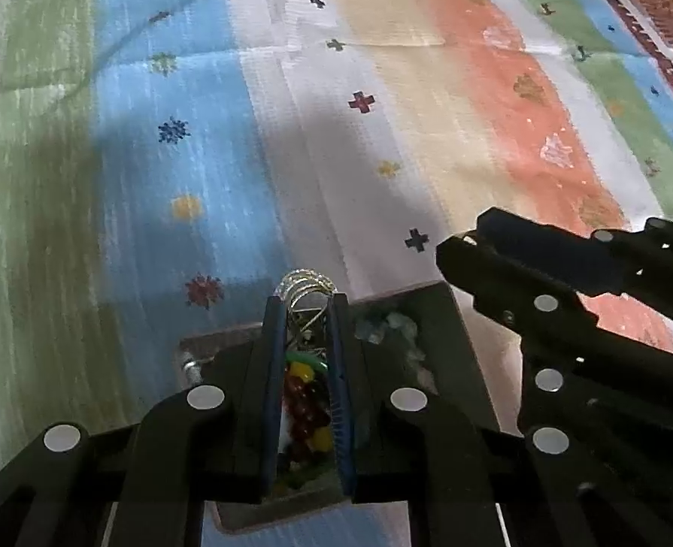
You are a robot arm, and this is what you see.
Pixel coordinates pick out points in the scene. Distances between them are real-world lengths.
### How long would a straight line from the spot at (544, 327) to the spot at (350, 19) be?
13 in

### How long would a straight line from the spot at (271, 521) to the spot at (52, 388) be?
5 in

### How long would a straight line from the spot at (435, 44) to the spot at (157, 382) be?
14 in

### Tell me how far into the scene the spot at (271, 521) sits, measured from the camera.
7 in

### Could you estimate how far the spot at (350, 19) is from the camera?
14 in

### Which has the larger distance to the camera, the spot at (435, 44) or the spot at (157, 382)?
the spot at (435, 44)

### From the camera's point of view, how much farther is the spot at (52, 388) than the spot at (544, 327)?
4 in

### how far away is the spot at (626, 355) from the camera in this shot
4 in

